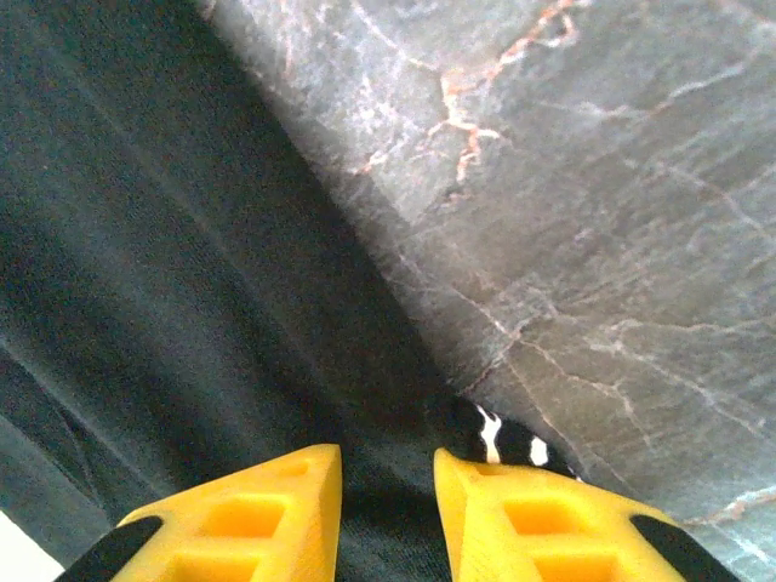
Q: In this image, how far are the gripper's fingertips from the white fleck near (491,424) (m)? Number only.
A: 0.024
